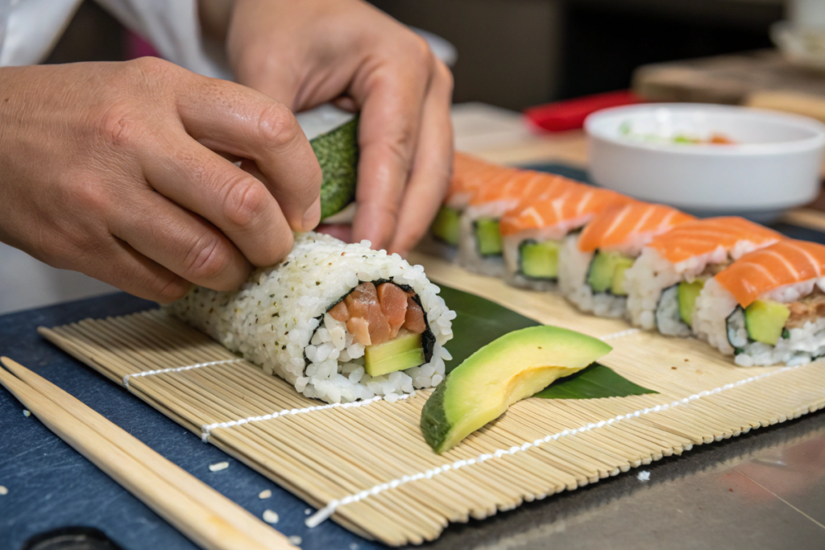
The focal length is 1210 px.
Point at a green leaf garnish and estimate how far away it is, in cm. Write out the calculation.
Location: (592, 384)
Endpoints: (535, 396), (657, 392)
Size in the image = √((657 − 535)² + (396 − 392)²) = 122 px
Actual size ≈ 4.3 cm
Distance from the camera = focal length × actual size / size in the image = 1210 × 4.3 / 122 = 42.6 cm
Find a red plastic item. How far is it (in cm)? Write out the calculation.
Location: (576, 110)
Endpoints: (528, 122), (638, 96)
Size in the image = √((638 − 528)² + (122 − 96)²) = 113 px
Actual size ≈ 7.7 cm
Distance from the camera = focal length × actual size / size in the image = 1210 × 7.7 / 113 = 82.5 cm
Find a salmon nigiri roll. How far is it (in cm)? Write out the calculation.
Location: (686, 270)
Endpoints: (628, 316), (747, 220)
Size in the image = √((747 − 628)² + (316 − 220)²) = 153 px
Actual size ≈ 6.0 cm
Distance from the camera = focal length × actual size / size in the image = 1210 × 6.0 / 153 = 47.5 cm
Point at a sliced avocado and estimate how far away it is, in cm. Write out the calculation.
Location: (503, 380)
Endpoints: (420, 426), (582, 334)
Size in the image = √((582 − 420)² + (426 − 334)²) = 186 px
Actual size ≈ 6.3 cm
Distance from the camera = focal length × actual size / size in the image = 1210 × 6.3 / 186 = 41.0 cm
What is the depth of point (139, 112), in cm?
38.7
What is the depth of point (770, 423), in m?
0.40
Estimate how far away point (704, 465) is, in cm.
38.1
